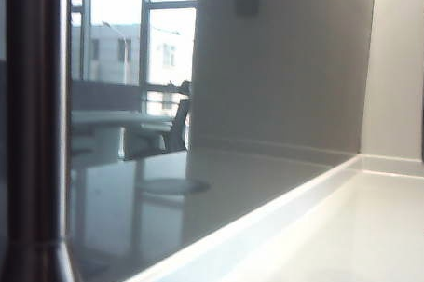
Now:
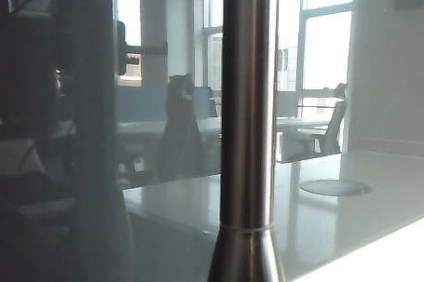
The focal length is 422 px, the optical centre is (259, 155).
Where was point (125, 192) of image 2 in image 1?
out of view
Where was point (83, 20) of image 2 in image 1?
out of view
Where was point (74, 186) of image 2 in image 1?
out of view
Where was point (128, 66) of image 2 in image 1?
out of view
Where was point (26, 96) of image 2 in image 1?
out of view
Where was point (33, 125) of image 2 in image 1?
out of view
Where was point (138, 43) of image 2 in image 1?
out of view
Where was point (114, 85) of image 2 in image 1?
out of view
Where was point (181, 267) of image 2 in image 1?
out of view
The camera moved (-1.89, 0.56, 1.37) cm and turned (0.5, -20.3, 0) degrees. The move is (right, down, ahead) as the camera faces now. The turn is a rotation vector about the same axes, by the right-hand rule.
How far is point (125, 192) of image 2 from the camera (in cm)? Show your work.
In image 1: out of view, so can't triangulate
Depth by eye ≈ 23.4 cm
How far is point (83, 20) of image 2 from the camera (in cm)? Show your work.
In image 1: out of view, so can't triangulate
Depth by eye ≈ 20.7 cm
